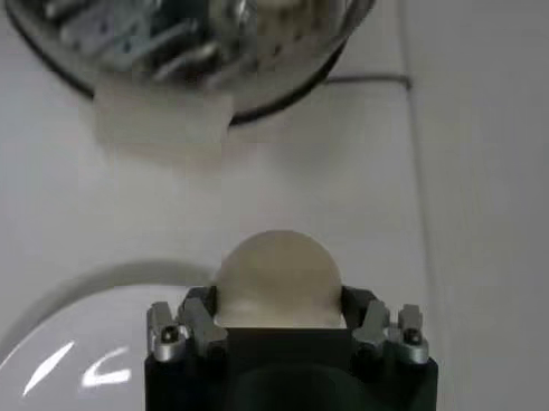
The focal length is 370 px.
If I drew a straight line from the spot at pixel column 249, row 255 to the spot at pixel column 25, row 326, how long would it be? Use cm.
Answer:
30.5cm
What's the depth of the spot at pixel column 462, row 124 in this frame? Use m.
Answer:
0.566m
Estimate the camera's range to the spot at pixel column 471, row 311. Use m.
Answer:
0.513m
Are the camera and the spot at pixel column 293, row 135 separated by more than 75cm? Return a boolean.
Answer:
False
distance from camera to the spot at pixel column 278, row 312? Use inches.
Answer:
8.2in
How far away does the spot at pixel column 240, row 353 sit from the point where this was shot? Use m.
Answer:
0.147m
